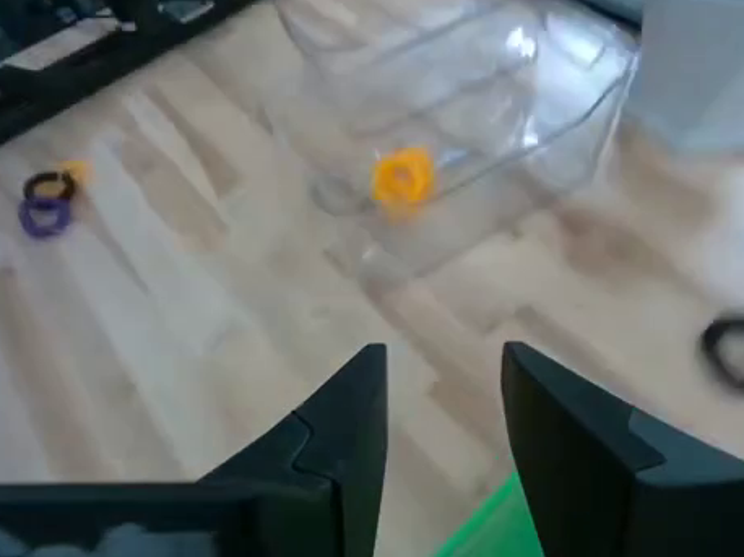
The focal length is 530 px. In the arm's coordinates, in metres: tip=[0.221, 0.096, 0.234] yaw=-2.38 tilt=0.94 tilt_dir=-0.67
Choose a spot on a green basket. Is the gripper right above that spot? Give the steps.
Green basket: at (493, 549)
Where the gripper would land: (500, 522)
Error right in the image ≈ -0.006 m
Error up in the image ≈ -0.011 m
Image right, in the arm's axes = (cos(yaw), sin(yaw)) = (cos(-2.38), sin(-2.38)) = (-0.724, -0.690)
Image up, in the arm's axes = (-sin(yaw), cos(yaw)) = (0.690, -0.724)
Move = error right × image right + error up × image up = -0.006 × (-0.724, -0.690) + (-0.011) × (0.690, -0.724) = (-0.003, 0.012) m
New position = tip + move = (0.221, 0.096) + (-0.003, 0.012) = (0.218, 0.108) m
Distance to move = √((-0.003)² + 0.012²) = 0.012 m
Lined up (within 0.02 m)? 0.012 < 0.02, so yes
